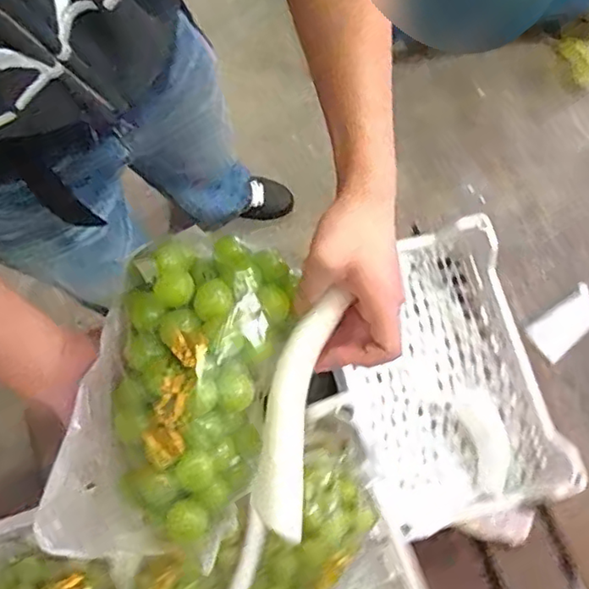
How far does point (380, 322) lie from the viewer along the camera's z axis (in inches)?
17.69

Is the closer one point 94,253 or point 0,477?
point 94,253

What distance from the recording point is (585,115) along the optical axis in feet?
5.794

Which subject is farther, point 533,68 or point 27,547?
point 533,68

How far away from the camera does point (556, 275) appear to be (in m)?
1.639

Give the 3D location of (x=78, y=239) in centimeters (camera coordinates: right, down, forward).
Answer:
(-27.0, -6.9, 76.1)

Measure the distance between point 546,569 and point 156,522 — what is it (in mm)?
1105

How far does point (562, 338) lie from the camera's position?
62.35 inches

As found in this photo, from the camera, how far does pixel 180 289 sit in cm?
46.3

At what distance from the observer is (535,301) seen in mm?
1592

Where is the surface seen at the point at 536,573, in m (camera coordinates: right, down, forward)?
(0.504, 0.581, 1.255)

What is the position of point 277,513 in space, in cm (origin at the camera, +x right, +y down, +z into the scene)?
(-1.2, 15.3, 42.4)

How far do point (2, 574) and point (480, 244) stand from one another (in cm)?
104.2

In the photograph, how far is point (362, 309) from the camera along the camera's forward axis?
0.451 metres

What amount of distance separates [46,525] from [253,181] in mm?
1158

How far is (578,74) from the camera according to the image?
5.730 ft

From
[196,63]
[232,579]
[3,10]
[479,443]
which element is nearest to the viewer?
[3,10]

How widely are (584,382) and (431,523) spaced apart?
2.212 ft

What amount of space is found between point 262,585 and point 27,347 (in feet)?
1.338

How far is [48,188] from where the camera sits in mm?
554

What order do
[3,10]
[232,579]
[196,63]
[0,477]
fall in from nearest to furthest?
[3,10] → [232,579] → [196,63] → [0,477]

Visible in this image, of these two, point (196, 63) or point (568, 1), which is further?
point (568, 1)

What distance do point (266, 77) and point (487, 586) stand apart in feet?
4.449
